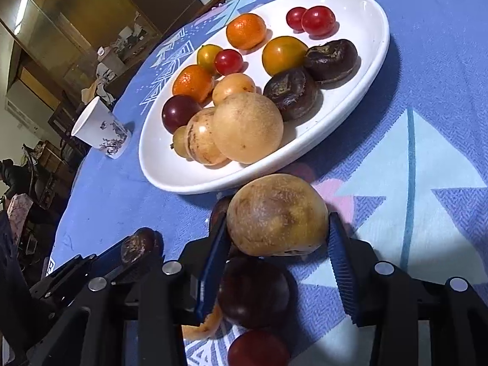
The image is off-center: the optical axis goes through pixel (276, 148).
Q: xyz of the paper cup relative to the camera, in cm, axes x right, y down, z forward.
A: (-25.7, -3.4, 31.5)
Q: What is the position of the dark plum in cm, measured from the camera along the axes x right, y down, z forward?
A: (-1.1, 6.6, 11.0)
